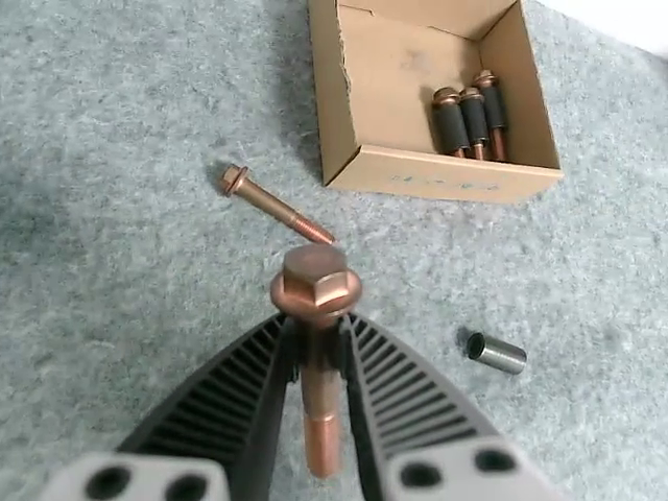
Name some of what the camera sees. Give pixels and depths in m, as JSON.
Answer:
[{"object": "copper bolt", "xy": [315, 360], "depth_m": 0.115}]

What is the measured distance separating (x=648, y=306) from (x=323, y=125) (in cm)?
29.9

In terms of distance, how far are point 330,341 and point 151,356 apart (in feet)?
0.49

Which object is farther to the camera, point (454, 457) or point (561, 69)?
point (561, 69)

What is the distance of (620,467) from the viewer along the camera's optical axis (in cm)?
31.5

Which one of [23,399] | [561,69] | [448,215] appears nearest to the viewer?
[23,399]

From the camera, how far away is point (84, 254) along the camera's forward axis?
231 mm

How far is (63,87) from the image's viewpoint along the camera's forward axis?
0.827 feet

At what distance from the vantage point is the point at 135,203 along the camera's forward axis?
24.8 centimetres

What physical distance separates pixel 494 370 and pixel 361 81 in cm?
21.4

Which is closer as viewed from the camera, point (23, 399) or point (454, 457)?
point (454, 457)

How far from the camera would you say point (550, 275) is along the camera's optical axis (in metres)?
0.35

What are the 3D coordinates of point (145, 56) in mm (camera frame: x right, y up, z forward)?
(-110, 113, 276)

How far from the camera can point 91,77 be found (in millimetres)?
260

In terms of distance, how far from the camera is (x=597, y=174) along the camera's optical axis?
1.329 feet

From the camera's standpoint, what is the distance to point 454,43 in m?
0.38

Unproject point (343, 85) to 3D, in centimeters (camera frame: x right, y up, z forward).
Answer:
(0.5, 9.3, 26.6)

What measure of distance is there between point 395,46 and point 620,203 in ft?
0.77
